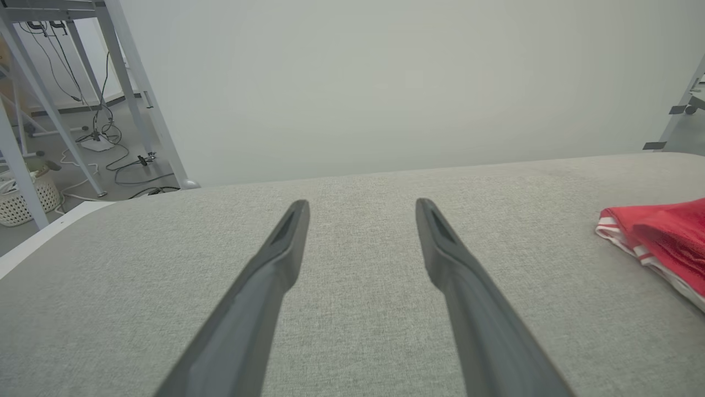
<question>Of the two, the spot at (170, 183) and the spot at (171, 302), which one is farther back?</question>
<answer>The spot at (170, 183)</answer>
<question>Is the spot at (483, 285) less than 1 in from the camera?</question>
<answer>No</answer>
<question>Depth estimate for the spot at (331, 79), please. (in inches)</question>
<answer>20.9 in</answer>
